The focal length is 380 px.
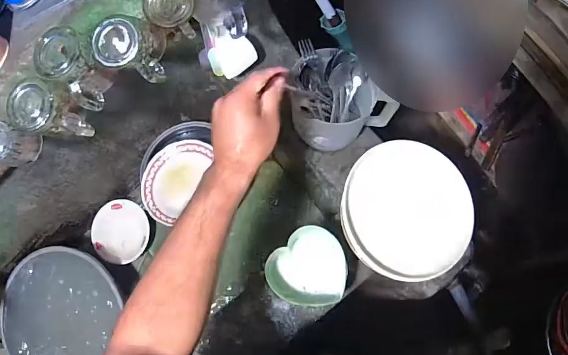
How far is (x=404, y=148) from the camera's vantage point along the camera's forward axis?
0.600 meters

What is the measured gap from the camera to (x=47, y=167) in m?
0.648

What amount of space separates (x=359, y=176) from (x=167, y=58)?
441 millimetres

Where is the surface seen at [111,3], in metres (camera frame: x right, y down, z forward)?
(-0.246, -0.261, 0.479)

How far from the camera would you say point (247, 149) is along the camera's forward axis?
41.9 centimetres

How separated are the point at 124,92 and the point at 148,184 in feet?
0.781

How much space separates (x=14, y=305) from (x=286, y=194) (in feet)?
2.473

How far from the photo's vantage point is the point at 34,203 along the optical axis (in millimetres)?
693

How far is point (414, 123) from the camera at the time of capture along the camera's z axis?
1.409m

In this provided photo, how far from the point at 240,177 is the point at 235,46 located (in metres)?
0.319

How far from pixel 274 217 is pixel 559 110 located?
72.0cm

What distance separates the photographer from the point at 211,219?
397 millimetres

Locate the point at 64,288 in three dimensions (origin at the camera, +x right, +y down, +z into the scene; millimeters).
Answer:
(-516, 252, 763)

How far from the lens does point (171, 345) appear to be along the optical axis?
335 millimetres

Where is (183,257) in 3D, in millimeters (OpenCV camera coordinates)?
(-103, 81, 375)

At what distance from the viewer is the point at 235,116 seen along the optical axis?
1.375 ft

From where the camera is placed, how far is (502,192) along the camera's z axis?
1.236m
